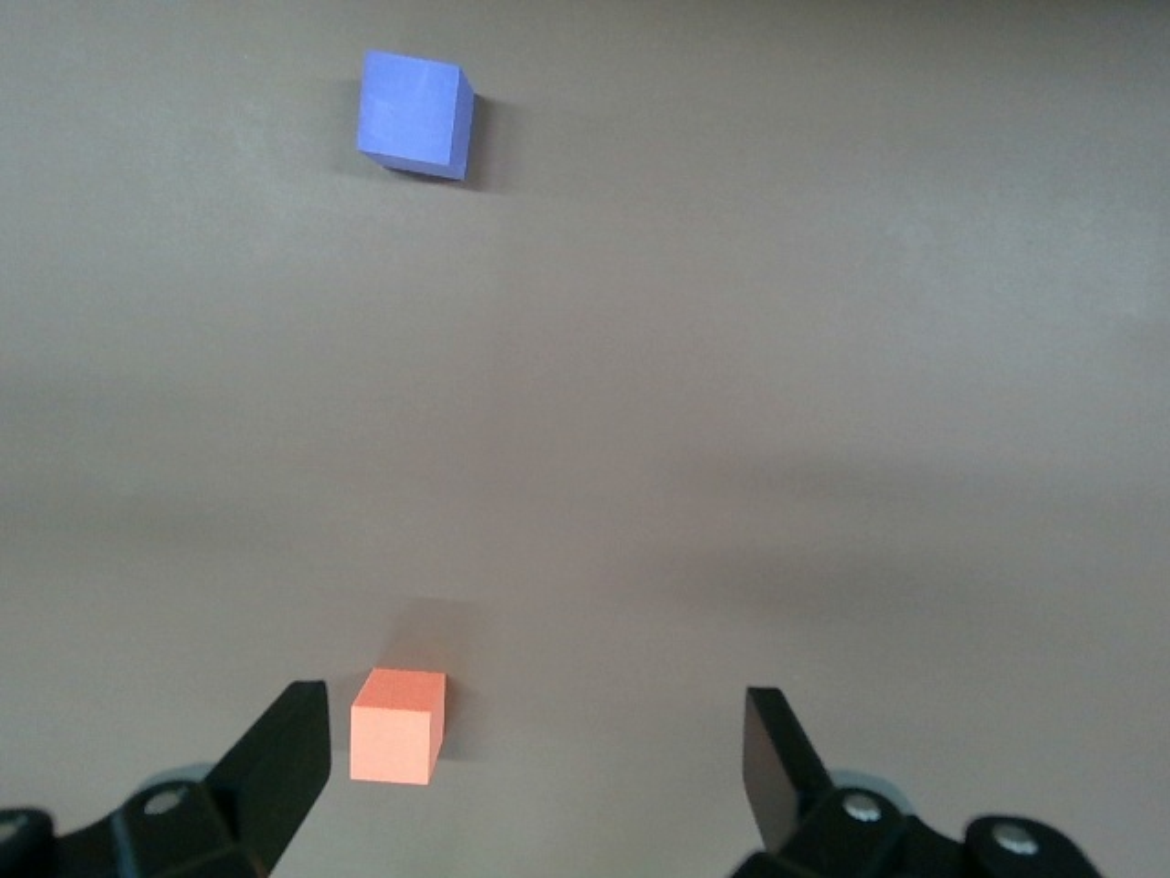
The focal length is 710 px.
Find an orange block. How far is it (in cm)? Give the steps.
Position in the image: (395, 725)
Endpoints: (393, 783), (400, 670)
Size in the image = sqrt((400 - 393)^2 + (783 - 670)^2) = 113 px
Actual size: about 8.5 cm
Depth = focal length * actual size / size in the image = 710 * 8.5 / 113 = 53.4 cm
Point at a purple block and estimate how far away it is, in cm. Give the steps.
Position in the image: (415, 114)
Endpoints: (359, 108), (471, 122)
Size in the image = sqrt((471 - 359)^2 + (122 - 108)^2) = 113 px
Actual size: about 7.3 cm
Depth = focal length * actual size / size in the image = 710 * 7.3 / 113 = 45.9 cm
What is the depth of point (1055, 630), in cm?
59.1
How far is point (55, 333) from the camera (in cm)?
52.6
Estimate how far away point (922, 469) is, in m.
0.560
